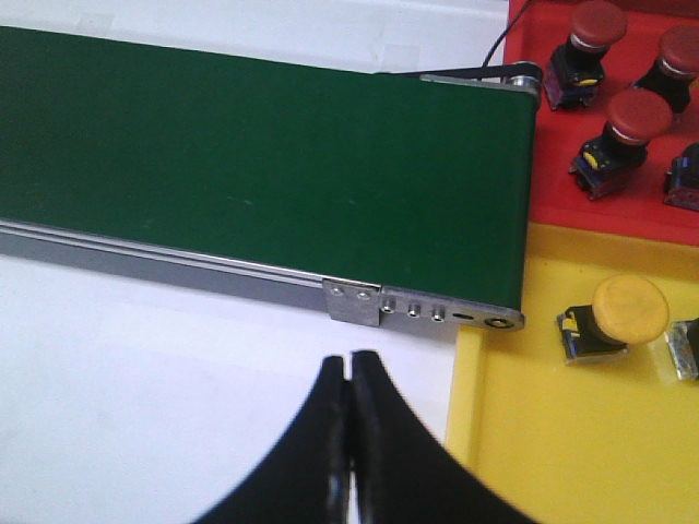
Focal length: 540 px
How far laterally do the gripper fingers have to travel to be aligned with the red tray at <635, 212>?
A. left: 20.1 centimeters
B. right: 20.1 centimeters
B

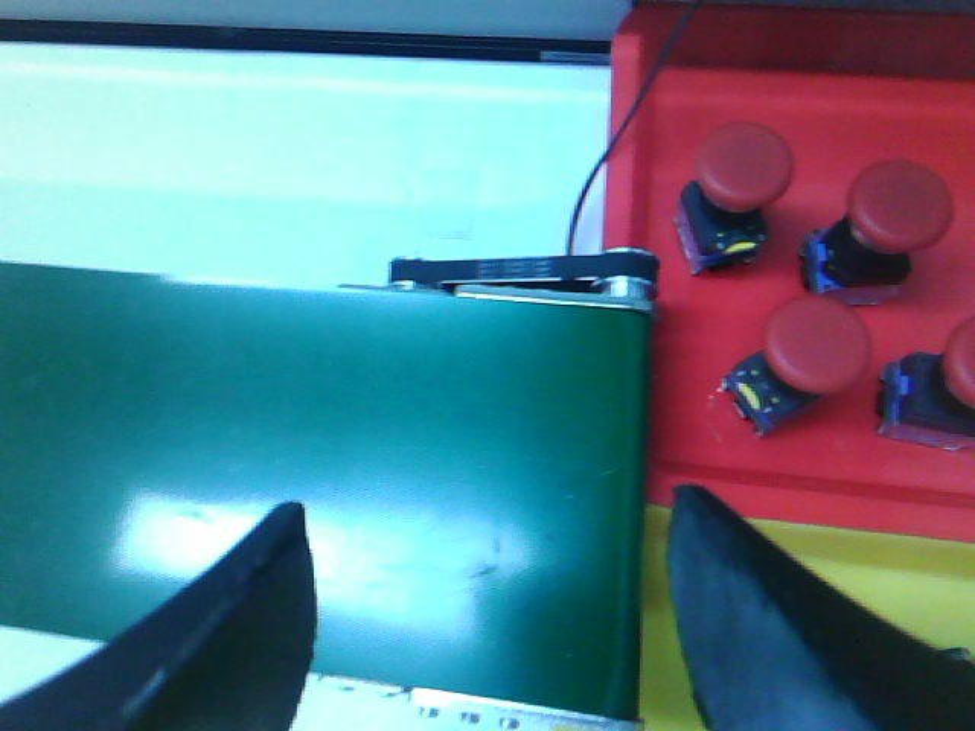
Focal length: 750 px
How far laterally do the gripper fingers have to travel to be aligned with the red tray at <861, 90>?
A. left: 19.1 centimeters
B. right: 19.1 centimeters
B

